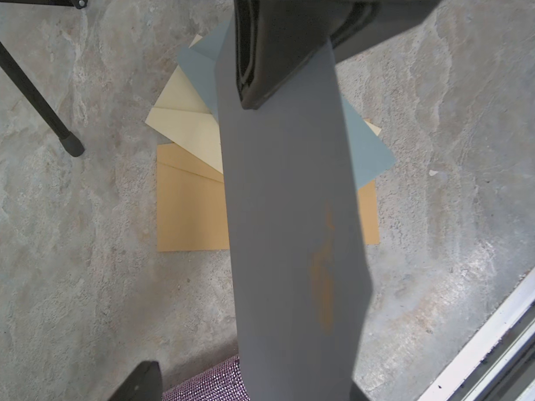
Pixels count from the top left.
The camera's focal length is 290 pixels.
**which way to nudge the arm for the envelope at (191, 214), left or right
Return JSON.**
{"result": "left"}

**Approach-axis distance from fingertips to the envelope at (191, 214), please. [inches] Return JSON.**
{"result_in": 8}

